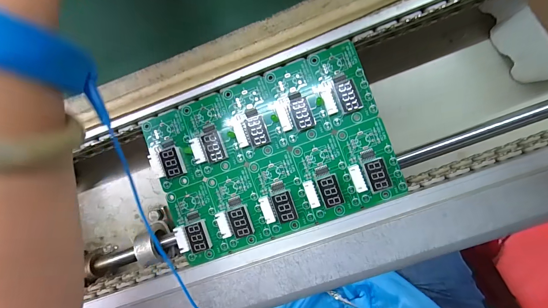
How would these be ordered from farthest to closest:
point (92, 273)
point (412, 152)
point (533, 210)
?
point (92, 273), point (412, 152), point (533, 210)

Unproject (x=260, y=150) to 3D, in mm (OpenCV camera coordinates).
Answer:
(-11, -2, 205)

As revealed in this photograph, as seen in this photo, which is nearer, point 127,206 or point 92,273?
point 92,273

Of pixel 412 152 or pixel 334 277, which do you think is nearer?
pixel 334 277

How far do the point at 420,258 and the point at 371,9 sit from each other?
18.4 centimetres

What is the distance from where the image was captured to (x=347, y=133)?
0.652 feet

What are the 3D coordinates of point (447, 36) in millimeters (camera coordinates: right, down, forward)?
(198, -134, 294)

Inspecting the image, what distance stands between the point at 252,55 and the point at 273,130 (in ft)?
0.191

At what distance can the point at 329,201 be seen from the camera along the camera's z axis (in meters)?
0.193

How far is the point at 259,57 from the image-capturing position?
0.195 meters

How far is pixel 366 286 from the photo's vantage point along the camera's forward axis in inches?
13.71

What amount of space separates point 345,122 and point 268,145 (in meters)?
0.063

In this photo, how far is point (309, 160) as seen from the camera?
20.2 centimetres

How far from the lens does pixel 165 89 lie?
20.1 cm

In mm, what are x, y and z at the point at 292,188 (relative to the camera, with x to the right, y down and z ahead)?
(14, 27, 203)

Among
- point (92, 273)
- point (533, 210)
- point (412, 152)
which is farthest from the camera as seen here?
point (92, 273)

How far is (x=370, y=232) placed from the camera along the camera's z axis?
187 mm

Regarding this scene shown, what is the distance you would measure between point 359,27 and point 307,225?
15.7 cm

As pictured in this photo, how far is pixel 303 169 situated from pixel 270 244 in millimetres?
64

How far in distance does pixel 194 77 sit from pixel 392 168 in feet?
0.546

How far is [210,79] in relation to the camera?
0.199m

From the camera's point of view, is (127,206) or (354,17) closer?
(354,17)

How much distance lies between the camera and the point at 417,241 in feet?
0.596
